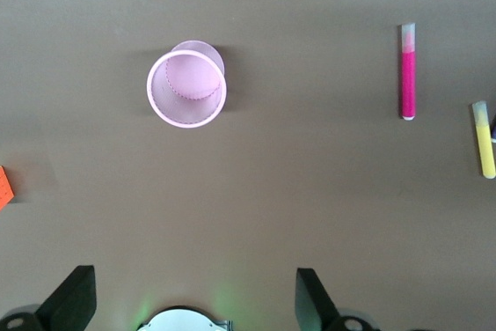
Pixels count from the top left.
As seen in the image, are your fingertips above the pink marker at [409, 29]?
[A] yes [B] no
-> B
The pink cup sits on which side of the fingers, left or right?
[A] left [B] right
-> A
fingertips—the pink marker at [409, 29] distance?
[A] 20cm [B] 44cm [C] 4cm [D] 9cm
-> B
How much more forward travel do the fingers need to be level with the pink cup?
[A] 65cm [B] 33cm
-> B
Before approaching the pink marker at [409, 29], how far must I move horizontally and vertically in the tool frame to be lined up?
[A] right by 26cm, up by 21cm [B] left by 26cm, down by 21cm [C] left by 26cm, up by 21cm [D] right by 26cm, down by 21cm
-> A
